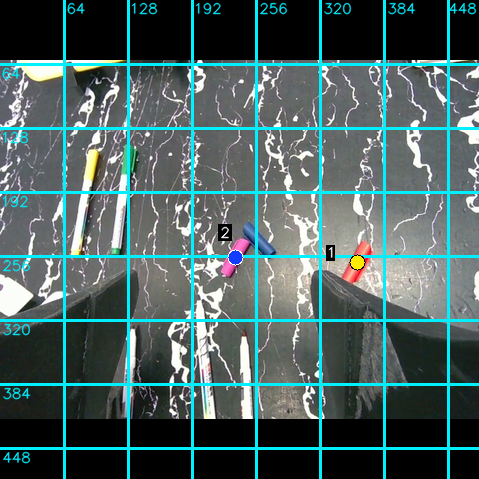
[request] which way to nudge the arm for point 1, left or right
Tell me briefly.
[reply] Right, as far as I can tell.
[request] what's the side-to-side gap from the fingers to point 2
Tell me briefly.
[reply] Maybe 0.5 cm right.
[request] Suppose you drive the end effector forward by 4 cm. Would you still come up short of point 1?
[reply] Yep
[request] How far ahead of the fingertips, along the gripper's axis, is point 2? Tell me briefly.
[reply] 9.7 cm more.
